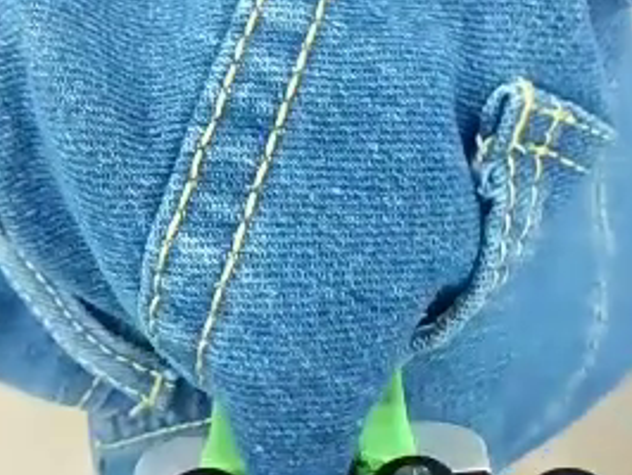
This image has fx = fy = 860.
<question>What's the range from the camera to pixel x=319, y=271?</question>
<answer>9.4 cm from the camera.</answer>
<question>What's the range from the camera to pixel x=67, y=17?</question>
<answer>9.3 cm from the camera.</answer>
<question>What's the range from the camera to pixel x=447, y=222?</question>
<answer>9.9 cm from the camera.</answer>
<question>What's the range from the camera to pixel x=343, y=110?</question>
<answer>9.4 cm from the camera.</answer>
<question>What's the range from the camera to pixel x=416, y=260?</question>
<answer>9.8 cm from the camera.</answer>
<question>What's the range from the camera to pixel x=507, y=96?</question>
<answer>9.8 cm from the camera.</answer>
